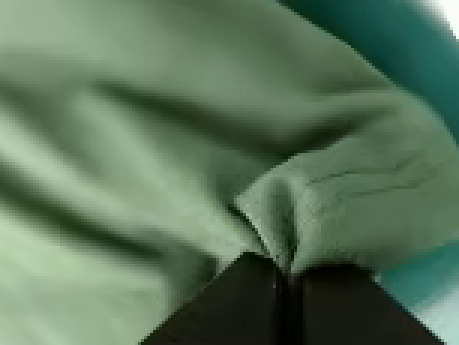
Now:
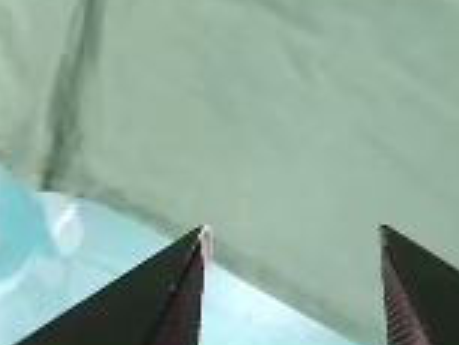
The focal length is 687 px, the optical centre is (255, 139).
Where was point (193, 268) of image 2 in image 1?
on the gripper
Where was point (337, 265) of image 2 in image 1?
out of view
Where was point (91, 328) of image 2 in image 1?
on the gripper
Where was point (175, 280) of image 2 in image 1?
on the gripper
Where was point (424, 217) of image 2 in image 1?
out of view
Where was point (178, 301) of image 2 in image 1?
on the gripper
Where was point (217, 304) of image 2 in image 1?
out of view
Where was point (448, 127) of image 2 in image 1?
out of view
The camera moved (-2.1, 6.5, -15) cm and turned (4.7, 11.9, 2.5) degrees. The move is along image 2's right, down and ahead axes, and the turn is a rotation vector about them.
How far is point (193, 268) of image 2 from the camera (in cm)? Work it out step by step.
Same point in image 1: it moves with the camera, so can't triangulate
Estimated depth ≈ 14.8 cm
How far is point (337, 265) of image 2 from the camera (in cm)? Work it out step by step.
Same point in image 1: out of view, so can't triangulate
Estimated depth ≈ 37.5 cm
